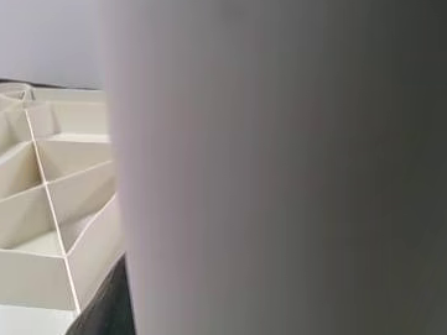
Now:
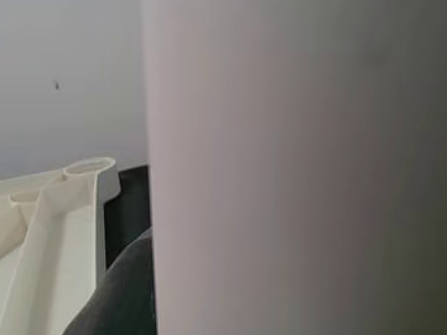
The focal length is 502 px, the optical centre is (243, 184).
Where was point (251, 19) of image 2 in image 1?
out of view
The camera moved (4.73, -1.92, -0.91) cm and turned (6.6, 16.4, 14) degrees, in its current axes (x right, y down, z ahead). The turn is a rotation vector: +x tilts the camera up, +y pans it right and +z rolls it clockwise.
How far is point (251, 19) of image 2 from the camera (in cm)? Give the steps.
Same point in image 1: out of view, so can't triangulate
Depth by eye ≈ 4.5 cm
